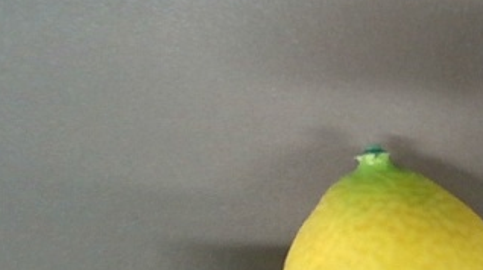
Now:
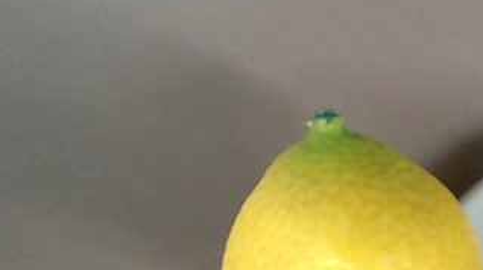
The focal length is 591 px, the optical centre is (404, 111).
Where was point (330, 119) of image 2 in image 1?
moved
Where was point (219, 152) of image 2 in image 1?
out of view
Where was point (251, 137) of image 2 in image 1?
out of view
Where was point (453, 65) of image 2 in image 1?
out of view
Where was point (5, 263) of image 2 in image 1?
out of view
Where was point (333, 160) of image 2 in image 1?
moved
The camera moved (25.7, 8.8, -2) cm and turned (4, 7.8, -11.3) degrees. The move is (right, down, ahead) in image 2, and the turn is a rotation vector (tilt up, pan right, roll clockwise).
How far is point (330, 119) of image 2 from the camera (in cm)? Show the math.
In image 1: it moved, so can't triangulate
Estimated depth ≈ 14.9 cm
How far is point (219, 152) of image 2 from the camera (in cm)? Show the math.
In image 1: out of view, so can't triangulate
Estimated depth ≈ 22.7 cm
